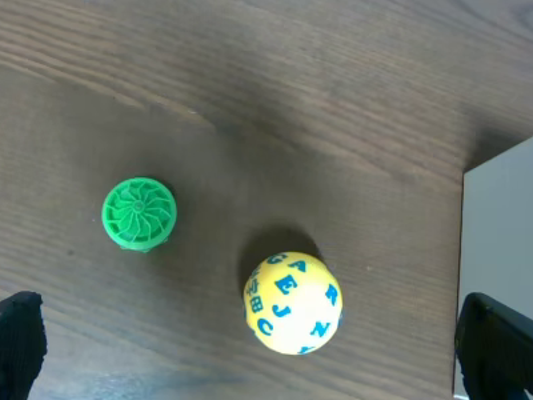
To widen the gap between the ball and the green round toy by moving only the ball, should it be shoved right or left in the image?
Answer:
Right.
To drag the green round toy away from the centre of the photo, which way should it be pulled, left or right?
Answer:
Left.
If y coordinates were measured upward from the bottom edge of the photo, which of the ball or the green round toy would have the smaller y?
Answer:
The ball.
